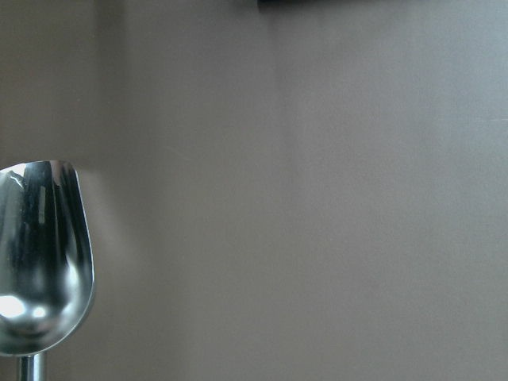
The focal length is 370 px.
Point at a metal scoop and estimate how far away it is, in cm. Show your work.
Pixel: (46, 262)
Opposite edges: (47, 161), (47, 349)
Size in the image = 349 − 161 = 188 px
Real size ≈ 14.8 cm
Depth = focal length × real size / size in the image = 370 × 14.8 / 188 = 29.1 cm
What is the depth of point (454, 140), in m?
0.33
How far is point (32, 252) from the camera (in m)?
0.29
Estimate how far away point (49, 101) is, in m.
0.31
